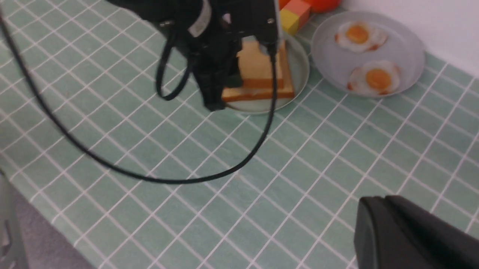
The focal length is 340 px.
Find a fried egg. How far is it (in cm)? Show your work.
Pixel: (360, 37)
Edge pixels: (339, 28), (379, 46)
Size in the image = sqrt((379 - 339)^2 + (46 - 28)^2) = 44 px
True size: about 7.9 cm
Depth = focal length * true size / size in the image = 340 * 7.9 / 44 = 61.0 cm
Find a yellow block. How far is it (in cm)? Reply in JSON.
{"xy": [290, 19], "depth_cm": 60.0}
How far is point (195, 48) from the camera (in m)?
0.36
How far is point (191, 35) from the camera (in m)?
0.34
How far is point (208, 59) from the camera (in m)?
0.38
